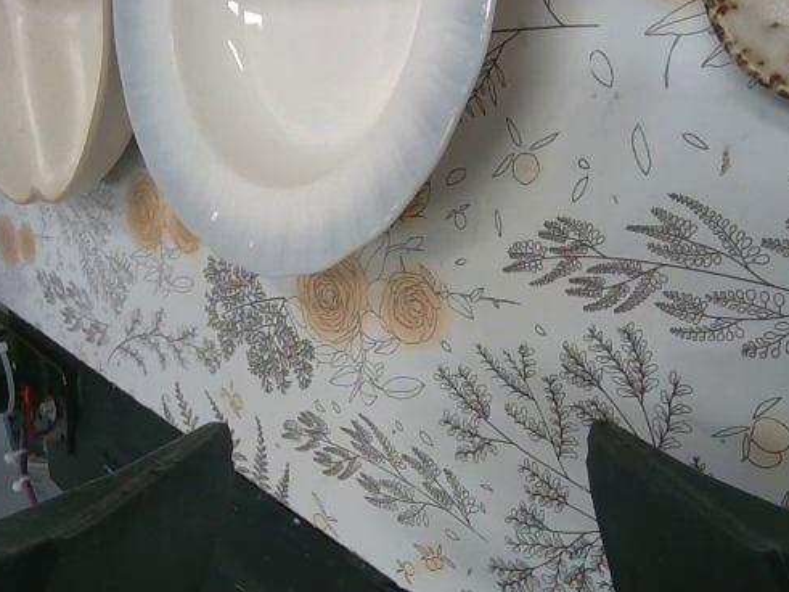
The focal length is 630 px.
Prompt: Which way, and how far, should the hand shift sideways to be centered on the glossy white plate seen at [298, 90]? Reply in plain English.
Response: The sideways correction needed to align the end effector with the glossy white plate seen at [298, 90] is 4.2 cm left.

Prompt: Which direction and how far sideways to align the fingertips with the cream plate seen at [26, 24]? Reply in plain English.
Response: To be in line with the cream plate seen at [26, 24], the fingertips should slide 19.4 cm left.

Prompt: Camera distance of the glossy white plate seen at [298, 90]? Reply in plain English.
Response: The depth of the glossy white plate seen at [298, 90] is 23.0 cm.

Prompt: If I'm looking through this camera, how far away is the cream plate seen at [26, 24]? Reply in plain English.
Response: Judging by eye, the cream plate seen at [26, 24] is 31.2 cm from the camera.

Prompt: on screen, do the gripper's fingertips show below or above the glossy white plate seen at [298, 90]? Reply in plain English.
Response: The gripper's fingertips appear below the glossy white plate seen at [298, 90] in the camera image.

